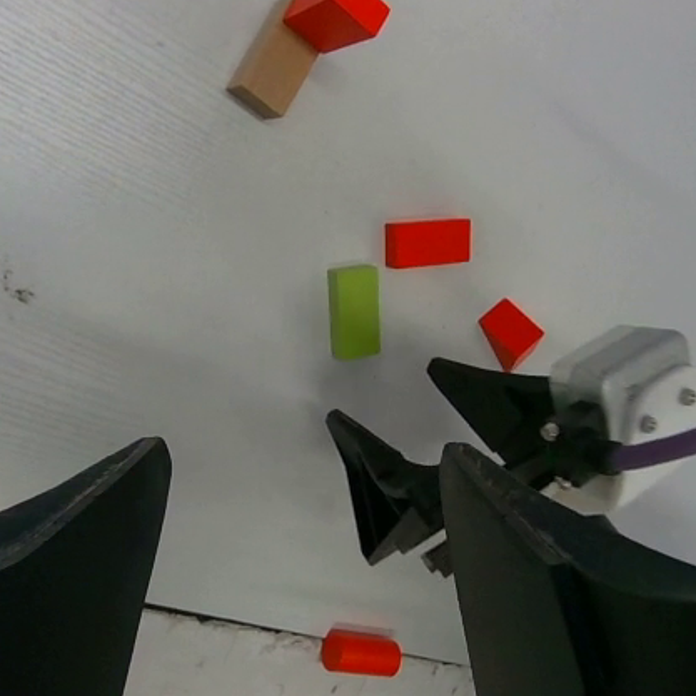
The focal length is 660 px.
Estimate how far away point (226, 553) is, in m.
0.383
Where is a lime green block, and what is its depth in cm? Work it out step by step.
Location: (353, 284)
Edge pixels: (352, 266), (356, 358)
Span in the image = sqrt((356 - 352)**2 + (358 - 266)**2) = 92 px
Physical span ~ 5.2 cm
Distance from the camera = focal length * physical span / span in the image = 660 * 5.2 / 92 = 37.3 cm
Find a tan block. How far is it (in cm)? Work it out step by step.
Location: (274, 69)
Edge pixels: (253, 40), (308, 72)
Span in the image = sqrt((308 - 253)**2 + (72 - 40)**2) = 64 px
Physical span ~ 2.9 cm
Distance from the camera = focal length * physical span / span in the image = 660 * 2.9 / 64 = 29.9 cm
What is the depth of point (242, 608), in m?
0.399
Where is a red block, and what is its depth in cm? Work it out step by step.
Location: (511, 334)
Edge pixels: (487, 314), (529, 355)
Span in the image = sqrt((529 - 487)**2 + (355 - 314)**2) = 59 px
Physical span ~ 3.6 cm
Distance from the camera = focal length * physical span / span in the image = 660 * 3.6 / 59 = 40.3 cm
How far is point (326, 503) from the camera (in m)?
0.403
